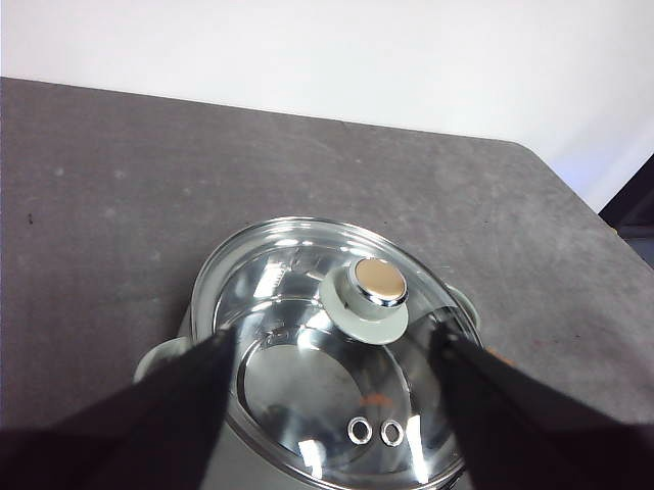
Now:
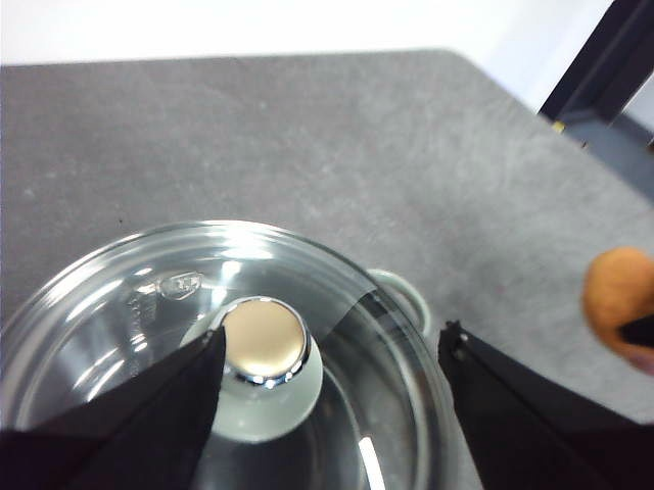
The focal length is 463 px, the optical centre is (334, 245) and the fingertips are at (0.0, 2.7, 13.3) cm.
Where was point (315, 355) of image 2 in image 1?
[404, 307]
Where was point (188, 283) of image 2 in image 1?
[314, 264]
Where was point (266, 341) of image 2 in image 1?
[379, 283]
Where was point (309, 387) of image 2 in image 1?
[395, 325]
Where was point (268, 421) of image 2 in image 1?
[369, 332]
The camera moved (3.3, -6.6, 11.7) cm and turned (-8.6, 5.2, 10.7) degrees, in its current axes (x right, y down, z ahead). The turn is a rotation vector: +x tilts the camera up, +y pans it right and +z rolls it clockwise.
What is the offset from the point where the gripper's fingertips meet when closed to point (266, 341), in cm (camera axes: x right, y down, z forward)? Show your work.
Same point in image 1: (379, 283)
Lens distortion: small
Corrected for the turn = (379, 283) rotated by (8.6, -5.2, -10.7) degrees = (337, 209)
Disparity in y = 209 − 341 = -132 px
Pixels from centre = 209 − 245 = -36 px
Depth = (focal length × move down − pixels from centre × move ahead) / disparity = (463 × (-6.6) − (-36) × 11.7) / (-132) = (-3055.8 − (-421.2)) / (-132) = -2634.6 / (-132) = 20.0 cm
Right of the camera = (x − centre x) × depth / focal length = (266 − 334) × 20.0 / 463 = -2.9 cm
Down from the camera = (y − centre y) × depth / focal length = (341 − 245) × 20.0 / 463 = 4.1 cm
From the fingertips = (right, down, depth) − fingertips = (-2.9, 4.1, 20.0) − (0.0, 2.7, 13.3) = (-2.9, 1.4, 6.7) cm
If I closed now, would that point be between the fingertips? no
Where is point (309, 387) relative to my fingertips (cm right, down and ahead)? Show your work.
Same point in image 1: (395, 325)
Lens distortion: small
Corrected for the turn = (395, 325) rotated by (8.6, -5.2, -10.7) degrees = (359, 246)
Disparity in y = 246 − 387 = -141 px
Pixels from centre = 246 − 245 = 1 px
Depth = (focal length × move down − pixels from centre × move ahead) / disparity = (463 × (-6.6) − 1 × 11.7) / (-141) = (-3055.8 − 11.7) / (-141) = -3067.5 / (-141) = 21.8 cm
Right of the camera = (x − centre x) × depth / focal length = (309 − 334) × 21.8 / 463 = -1.2 cm
Down from the camera = (y − centre y) × depth / focal length = (387 − 245) × 21.8 / 463 = 6.7 cm
From the fingertips = (right, down, depth) − fingertips = (-1.2, 6.7, 21.8) − (0.0, 2.7, 13.3) = (-1.2, 4.0, 8.5) cm
If I closed now, would that point be between the fingertips? no
